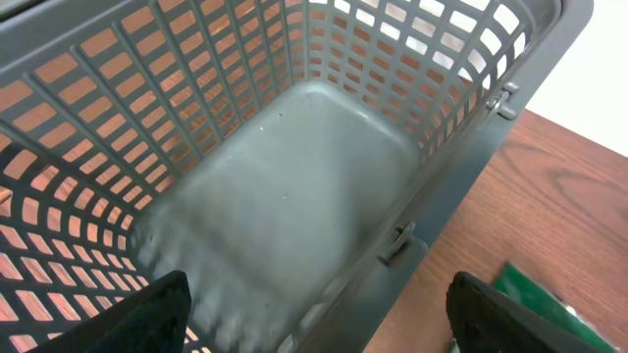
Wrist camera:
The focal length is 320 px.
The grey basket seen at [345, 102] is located 424 millimetres from the end effector's fingertips.
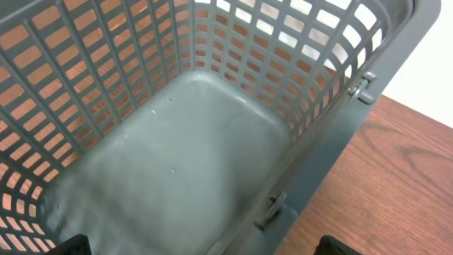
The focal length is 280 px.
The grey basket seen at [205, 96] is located 415 millimetres from the end effector's fingertips.
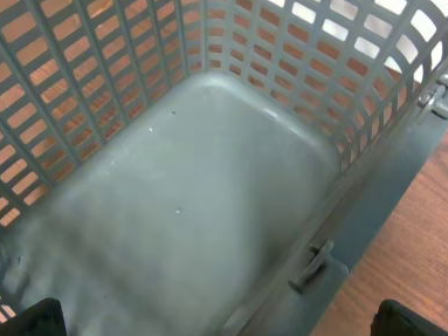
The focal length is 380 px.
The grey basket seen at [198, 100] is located 424 millimetres from the end effector's fingertips.
